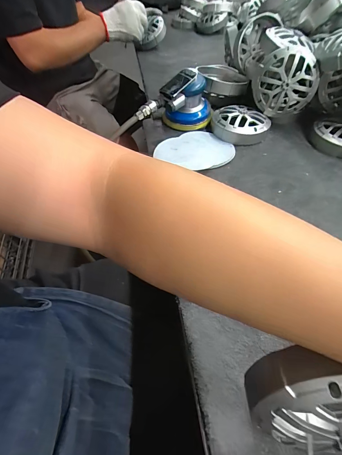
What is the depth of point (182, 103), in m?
0.47
